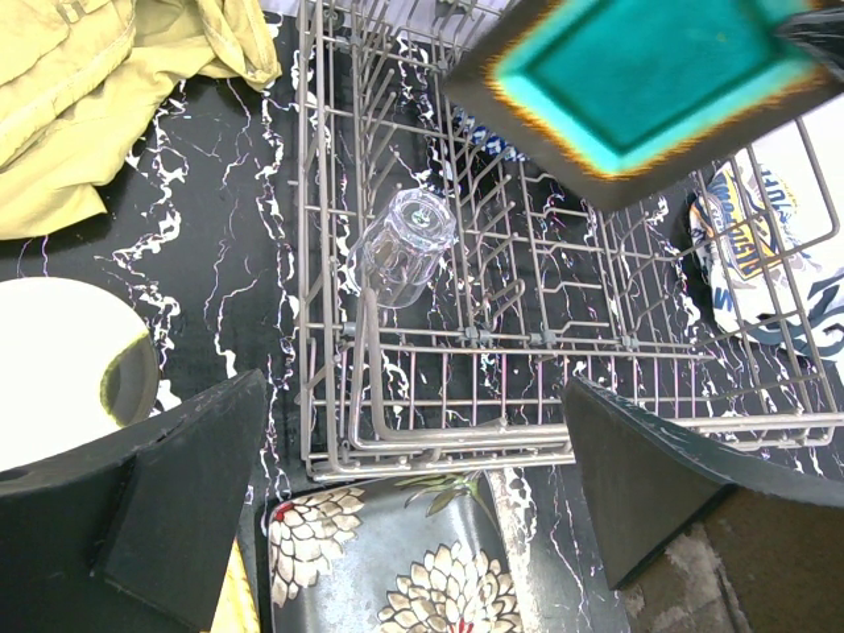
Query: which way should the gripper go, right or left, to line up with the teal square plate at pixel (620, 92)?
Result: Right
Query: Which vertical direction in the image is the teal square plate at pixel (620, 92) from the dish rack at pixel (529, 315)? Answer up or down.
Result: Up
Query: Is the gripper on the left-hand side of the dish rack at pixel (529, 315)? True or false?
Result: True
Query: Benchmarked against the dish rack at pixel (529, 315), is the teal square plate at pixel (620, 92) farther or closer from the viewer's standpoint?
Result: Closer
